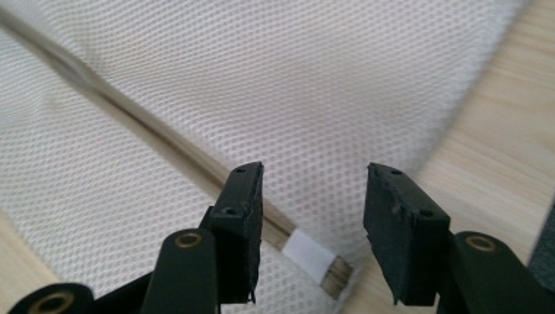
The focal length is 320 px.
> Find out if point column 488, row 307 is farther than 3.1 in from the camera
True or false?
false
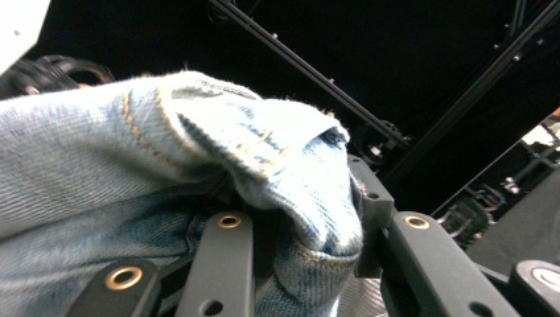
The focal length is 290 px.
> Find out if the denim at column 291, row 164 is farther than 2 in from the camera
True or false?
true
